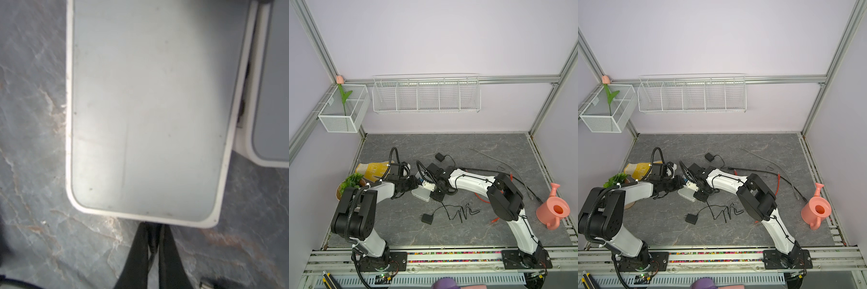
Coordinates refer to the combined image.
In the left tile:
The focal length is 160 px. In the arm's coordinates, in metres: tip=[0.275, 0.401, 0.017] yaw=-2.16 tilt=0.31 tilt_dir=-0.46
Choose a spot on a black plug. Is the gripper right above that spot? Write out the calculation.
Black plug: at (152, 243)
Spot straight below the gripper: (149, 225)
Gap right in the picture ≈ 0.002 m
Gap up in the picture ≈ 0.008 m, ignoring height (the point only appears below the landing spot because of the viewpoint)
Picture right, in the arm's axes = (cos(yaw), sin(yaw)) = (cos(-2.16), sin(-2.16)) = (-0.556, -0.831)
Picture up, in the arm's axes = (-sin(yaw), cos(yaw)) = (0.831, -0.556)
Move = gap right × picture right + gap up × picture up = 0.002 × (-0.556, -0.831) + 0.008 × (0.831, -0.556) = (0.006, -0.006) m
New position = tip + move = (0.275, 0.401) + (0.006, -0.006) = (0.281, 0.395) m
Length of the move = √(0.006² + (-0.006)²) = 0.008 m
Lined up (within 0.02 m)? 0.008 < 0.02, so yes
